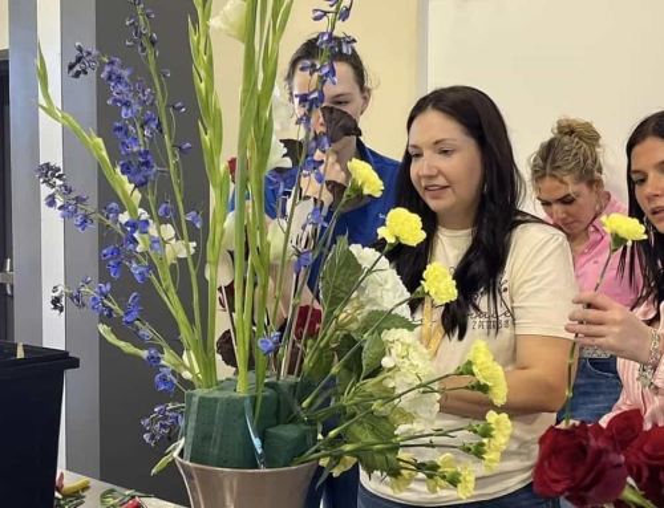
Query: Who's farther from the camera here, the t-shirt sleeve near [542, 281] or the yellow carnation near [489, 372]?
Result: the t-shirt sleeve
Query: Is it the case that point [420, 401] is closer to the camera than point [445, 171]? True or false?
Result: true
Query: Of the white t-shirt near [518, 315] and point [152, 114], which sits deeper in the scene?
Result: the white t-shirt near [518, 315]
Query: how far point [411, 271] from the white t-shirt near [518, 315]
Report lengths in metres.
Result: 0.24 m
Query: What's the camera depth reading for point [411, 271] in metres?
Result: 2.20 m
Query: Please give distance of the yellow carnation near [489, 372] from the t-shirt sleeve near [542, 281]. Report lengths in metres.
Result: 0.72 m
